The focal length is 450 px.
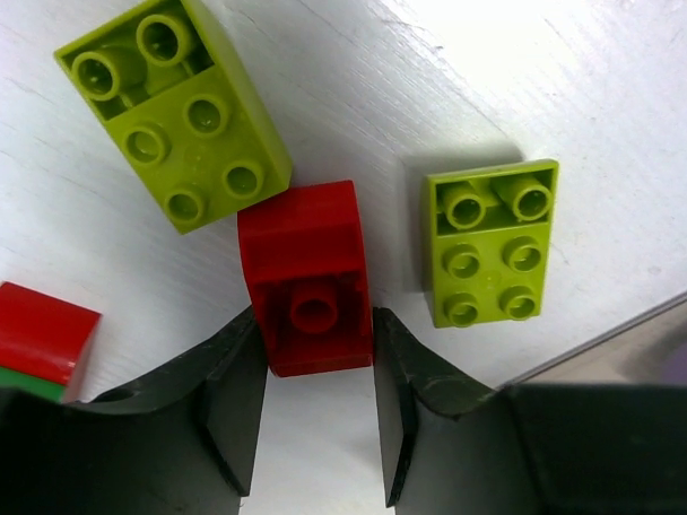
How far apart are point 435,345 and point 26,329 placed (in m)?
0.14

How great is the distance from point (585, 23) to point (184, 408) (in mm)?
123

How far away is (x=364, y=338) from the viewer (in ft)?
0.45

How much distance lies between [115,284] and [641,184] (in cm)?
16.5

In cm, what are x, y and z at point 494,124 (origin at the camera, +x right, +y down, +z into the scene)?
(4.1, -3.6, 12.0)

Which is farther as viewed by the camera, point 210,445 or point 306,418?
point 306,418

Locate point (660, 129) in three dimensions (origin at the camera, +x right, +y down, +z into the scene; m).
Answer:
(0.087, -0.035, 0.123)

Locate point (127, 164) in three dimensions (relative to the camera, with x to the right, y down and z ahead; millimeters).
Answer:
(-60, -26, 123)

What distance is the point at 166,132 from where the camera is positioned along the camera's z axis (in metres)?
0.10

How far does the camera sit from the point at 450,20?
0.352 feet

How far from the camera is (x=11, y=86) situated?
0.11 metres

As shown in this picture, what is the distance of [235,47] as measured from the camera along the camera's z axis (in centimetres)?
10.9

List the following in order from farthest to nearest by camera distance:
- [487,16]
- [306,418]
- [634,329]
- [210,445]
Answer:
[306,418], [634,329], [487,16], [210,445]

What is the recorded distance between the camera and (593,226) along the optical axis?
0.14 metres

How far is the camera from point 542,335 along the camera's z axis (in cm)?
16.0

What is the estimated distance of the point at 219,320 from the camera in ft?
0.50

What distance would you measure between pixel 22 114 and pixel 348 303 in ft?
0.34

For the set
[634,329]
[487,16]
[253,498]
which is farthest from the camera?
[253,498]

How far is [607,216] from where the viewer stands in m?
0.14

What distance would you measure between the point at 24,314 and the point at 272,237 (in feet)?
0.29

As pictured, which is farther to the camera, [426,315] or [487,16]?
[426,315]

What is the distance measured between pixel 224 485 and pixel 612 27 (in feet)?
0.46

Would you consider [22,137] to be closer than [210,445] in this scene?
No
